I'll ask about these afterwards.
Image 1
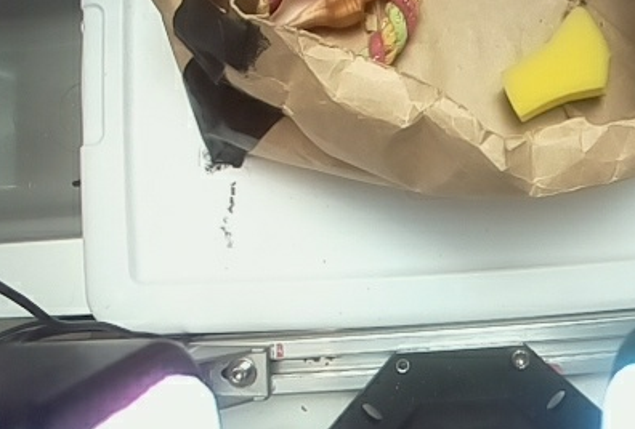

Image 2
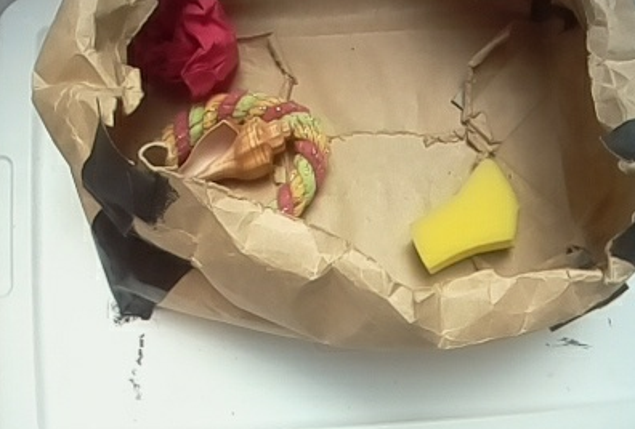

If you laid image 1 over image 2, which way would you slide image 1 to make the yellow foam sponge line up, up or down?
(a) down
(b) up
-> (a) down
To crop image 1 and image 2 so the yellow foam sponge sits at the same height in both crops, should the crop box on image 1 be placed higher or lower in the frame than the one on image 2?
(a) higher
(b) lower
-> (a) higher
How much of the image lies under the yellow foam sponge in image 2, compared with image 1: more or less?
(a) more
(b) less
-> (b) less
